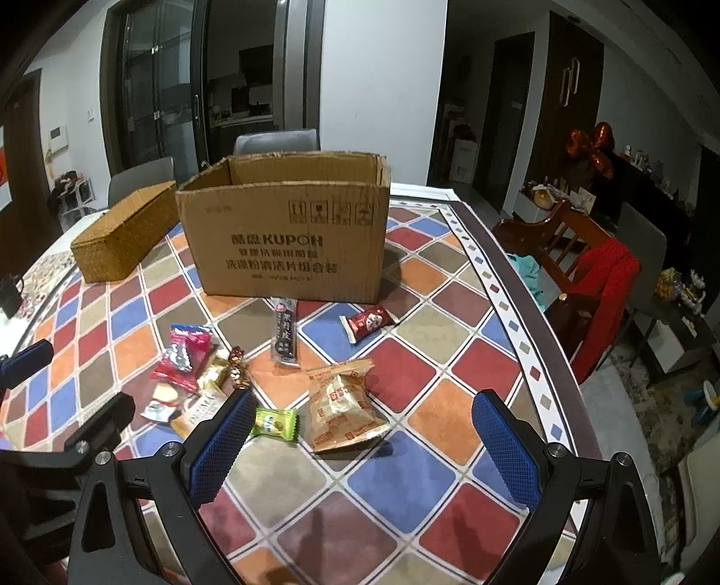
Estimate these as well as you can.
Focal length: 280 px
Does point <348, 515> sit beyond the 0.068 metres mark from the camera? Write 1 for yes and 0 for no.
1

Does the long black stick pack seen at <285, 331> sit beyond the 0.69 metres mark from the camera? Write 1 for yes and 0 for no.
0

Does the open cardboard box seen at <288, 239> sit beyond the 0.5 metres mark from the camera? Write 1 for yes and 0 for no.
0

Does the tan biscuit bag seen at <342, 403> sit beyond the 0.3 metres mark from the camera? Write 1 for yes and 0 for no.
0

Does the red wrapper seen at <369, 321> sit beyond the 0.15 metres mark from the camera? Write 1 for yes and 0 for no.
1

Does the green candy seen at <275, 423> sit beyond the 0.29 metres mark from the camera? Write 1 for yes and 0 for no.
0

